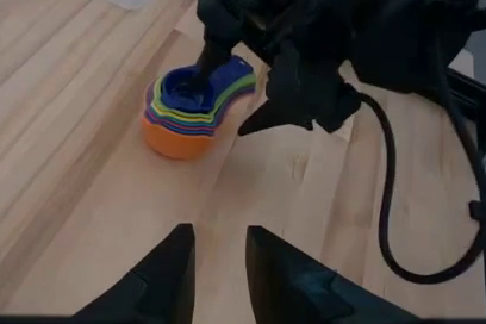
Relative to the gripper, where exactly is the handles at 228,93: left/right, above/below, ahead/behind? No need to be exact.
right by 3 cm; up by 0 cm; forward by 31 cm
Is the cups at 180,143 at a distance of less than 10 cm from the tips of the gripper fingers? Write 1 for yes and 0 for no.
0
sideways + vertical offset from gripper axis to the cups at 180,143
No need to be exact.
left by 2 cm; down by 4 cm
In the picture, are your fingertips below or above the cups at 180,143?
below
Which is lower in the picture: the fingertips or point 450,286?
point 450,286
